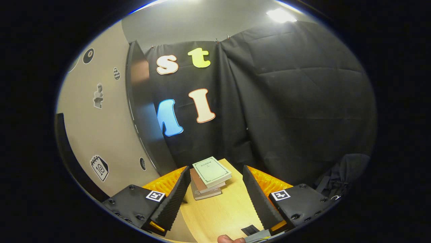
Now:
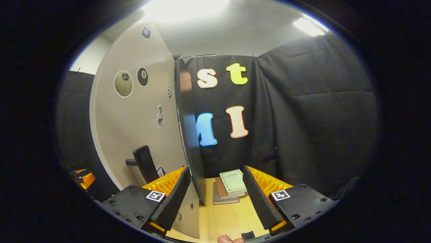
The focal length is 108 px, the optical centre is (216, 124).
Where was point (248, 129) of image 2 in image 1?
[215, 112]
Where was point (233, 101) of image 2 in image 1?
[195, 85]
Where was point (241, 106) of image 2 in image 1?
[204, 89]
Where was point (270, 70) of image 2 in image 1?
[234, 52]
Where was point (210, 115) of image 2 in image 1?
[172, 101]
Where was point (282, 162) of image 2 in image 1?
[257, 143]
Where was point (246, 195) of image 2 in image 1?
[227, 183]
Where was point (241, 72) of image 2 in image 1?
[204, 56]
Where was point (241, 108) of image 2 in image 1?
[205, 90]
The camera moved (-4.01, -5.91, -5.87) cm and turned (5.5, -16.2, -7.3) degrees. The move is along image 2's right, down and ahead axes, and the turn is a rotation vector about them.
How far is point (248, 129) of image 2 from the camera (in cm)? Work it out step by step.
Same point in image 1: (215, 112)
Lens distortion: small
With the camera's turn undone = (215, 112) rotated by (-5.5, 16.2, 7.3) degrees = (247, 124)
Shift in y = 124 - 129 = -5 px, too small to triangulate
Depth by eye ≈ 96.7 cm
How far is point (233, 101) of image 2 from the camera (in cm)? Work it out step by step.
Same point in image 1: (195, 85)
Lens distortion: too large to triangulate
Depth by eye ≈ 96.1 cm
